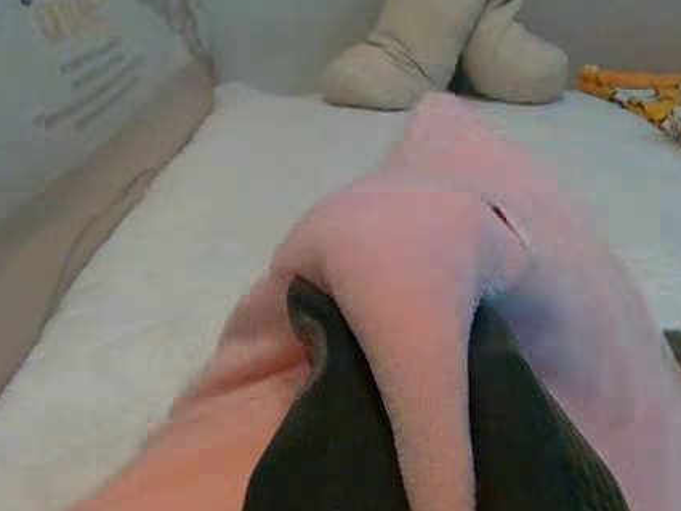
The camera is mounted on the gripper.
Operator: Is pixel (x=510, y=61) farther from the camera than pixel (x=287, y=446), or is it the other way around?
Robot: pixel (x=510, y=61)
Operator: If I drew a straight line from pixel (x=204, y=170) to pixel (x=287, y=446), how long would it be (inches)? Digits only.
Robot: 34.2
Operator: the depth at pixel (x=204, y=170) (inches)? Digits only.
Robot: 35.6
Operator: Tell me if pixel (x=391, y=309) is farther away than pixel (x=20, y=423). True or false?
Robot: False.
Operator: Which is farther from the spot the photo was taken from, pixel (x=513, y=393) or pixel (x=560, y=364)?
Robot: pixel (x=560, y=364)
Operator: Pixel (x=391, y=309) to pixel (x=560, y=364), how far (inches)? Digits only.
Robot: 2.2
